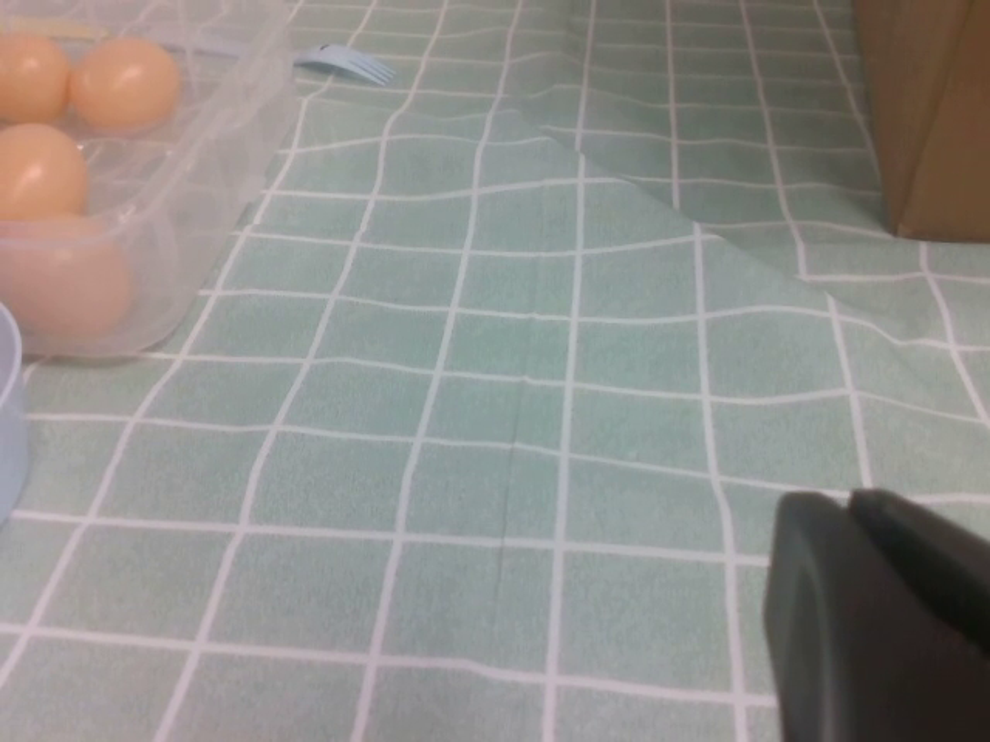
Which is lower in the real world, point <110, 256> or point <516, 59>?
point <516, 59>
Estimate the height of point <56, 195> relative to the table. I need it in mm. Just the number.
36
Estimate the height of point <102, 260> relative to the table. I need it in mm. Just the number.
48
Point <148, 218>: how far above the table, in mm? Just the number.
54
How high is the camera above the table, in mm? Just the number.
219
